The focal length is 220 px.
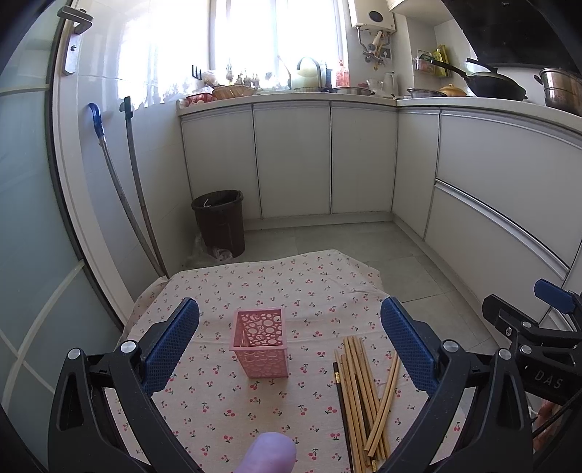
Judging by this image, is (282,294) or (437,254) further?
(437,254)

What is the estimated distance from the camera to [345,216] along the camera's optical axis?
133.2 centimetres

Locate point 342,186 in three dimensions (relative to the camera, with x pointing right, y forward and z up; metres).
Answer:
(0.290, 1.230, 0.288)

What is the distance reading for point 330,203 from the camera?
1.282m

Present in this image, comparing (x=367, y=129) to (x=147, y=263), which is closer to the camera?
(x=147, y=263)

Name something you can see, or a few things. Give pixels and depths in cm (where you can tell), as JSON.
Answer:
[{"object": "pink perforated holder", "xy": [261, 342]}, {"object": "cherry-print cloth", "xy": [284, 287], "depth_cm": 50.7}, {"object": "dark bin", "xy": [220, 222], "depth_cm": 98.2}]

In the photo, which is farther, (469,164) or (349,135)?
(349,135)

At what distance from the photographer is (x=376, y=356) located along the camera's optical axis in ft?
1.091

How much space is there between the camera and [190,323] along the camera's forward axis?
0.096 m

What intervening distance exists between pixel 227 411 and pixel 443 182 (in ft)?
3.415

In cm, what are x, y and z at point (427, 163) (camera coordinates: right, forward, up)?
(64.1, 87.2, 34.6)

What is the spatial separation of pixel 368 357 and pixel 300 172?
3.334 feet

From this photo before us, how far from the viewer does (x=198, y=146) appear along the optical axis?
106.2cm

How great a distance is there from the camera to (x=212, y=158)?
1.102 metres

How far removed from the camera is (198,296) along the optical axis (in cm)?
48.9

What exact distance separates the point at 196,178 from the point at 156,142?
38.0 centimetres

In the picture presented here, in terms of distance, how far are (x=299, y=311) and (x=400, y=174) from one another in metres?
1.064

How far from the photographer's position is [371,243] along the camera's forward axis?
1163 mm
